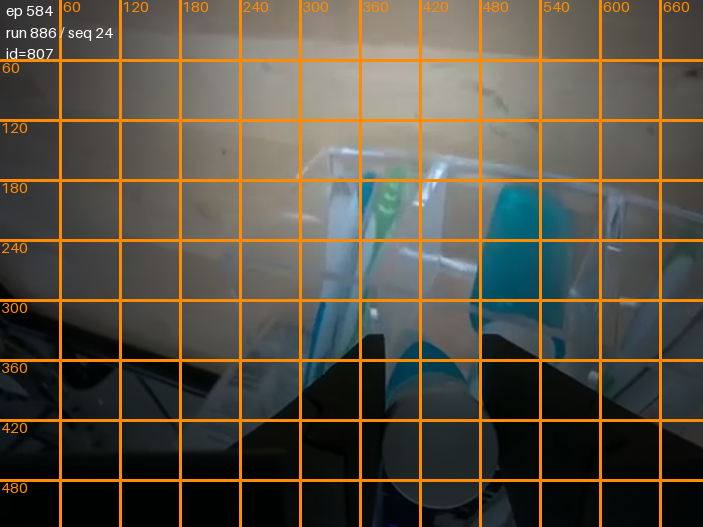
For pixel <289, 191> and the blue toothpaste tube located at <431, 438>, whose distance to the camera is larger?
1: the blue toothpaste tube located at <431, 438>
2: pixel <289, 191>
2
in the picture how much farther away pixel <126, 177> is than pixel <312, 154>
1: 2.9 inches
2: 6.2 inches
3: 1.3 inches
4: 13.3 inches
1
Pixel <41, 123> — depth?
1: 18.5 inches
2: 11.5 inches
2
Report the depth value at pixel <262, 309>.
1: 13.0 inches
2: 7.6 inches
1
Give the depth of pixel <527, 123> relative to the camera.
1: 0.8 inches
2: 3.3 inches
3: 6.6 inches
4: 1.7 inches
3
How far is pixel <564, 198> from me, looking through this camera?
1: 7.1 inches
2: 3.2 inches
1
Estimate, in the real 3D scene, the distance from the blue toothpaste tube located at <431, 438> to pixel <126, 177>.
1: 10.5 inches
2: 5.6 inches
1
